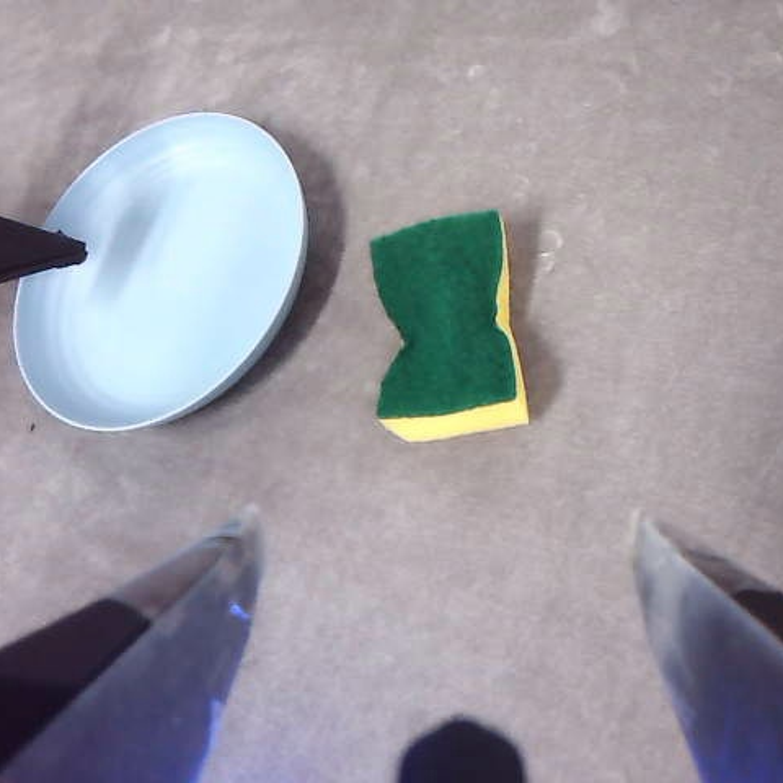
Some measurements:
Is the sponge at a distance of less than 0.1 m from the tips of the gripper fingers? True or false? false
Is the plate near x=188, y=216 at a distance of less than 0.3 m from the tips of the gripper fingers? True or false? false
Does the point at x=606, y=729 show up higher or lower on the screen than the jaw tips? lower
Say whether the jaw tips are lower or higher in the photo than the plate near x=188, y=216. lower
